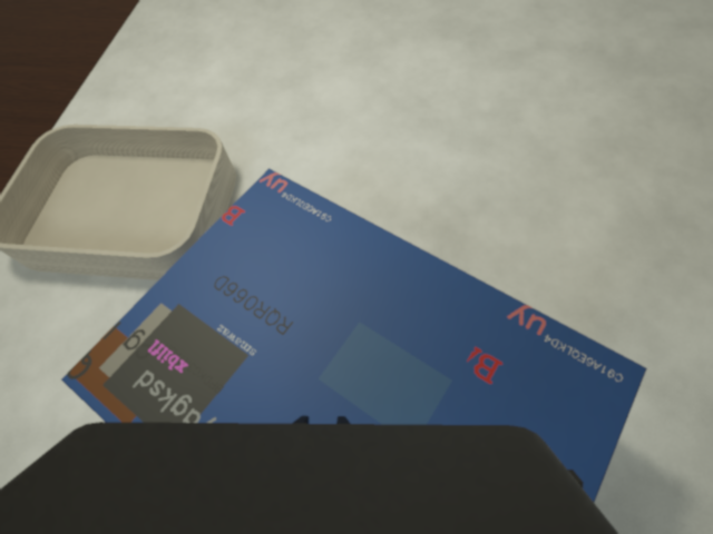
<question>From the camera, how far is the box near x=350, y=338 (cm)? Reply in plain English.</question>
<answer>About 21.0 cm.</answer>
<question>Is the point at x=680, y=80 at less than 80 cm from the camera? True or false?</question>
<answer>true</answer>
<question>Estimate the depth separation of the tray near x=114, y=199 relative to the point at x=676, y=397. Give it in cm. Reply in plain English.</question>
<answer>The gap is 11.3 cm.</answer>
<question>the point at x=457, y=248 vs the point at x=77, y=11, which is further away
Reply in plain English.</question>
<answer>The point at x=77, y=11 is the farther one.</answer>
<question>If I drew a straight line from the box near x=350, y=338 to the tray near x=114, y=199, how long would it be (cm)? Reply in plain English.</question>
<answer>Looks like 30.2 cm.</answer>
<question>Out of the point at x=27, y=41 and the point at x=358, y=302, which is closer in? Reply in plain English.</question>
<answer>The point at x=358, y=302.</answer>
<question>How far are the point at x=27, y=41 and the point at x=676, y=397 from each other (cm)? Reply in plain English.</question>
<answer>Approximately 288.5 cm.</answer>
